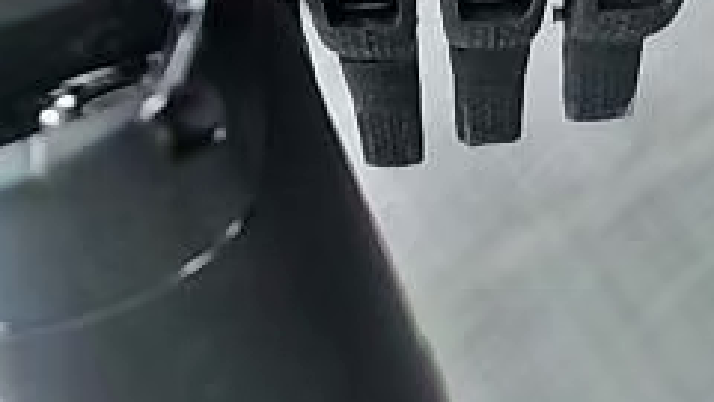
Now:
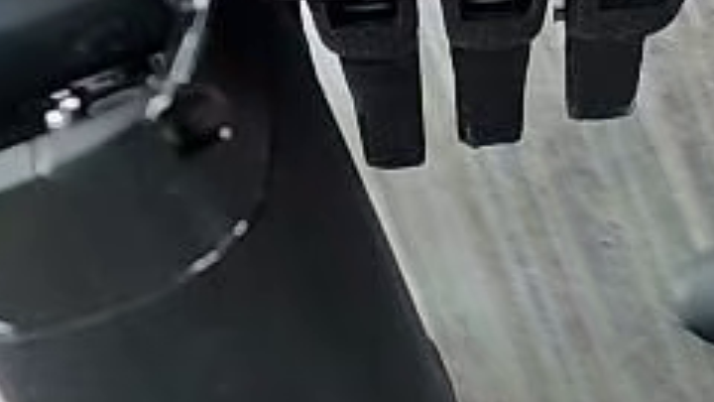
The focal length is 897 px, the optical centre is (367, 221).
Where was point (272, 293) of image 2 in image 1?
on the gripper
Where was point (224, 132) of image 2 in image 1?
on the gripper
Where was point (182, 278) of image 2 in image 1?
on the gripper
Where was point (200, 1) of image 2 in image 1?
on the gripper
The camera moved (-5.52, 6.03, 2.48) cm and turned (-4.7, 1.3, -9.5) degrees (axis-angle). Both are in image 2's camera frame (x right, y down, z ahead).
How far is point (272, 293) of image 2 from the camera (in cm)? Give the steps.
In image 1: it moves with the camera, so can't triangulate
Estimated depth ≈ 6.4 cm
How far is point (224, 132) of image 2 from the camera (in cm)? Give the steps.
In image 1: it moves with the camera, so can't triangulate
Estimated depth ≈ 6.0 cm
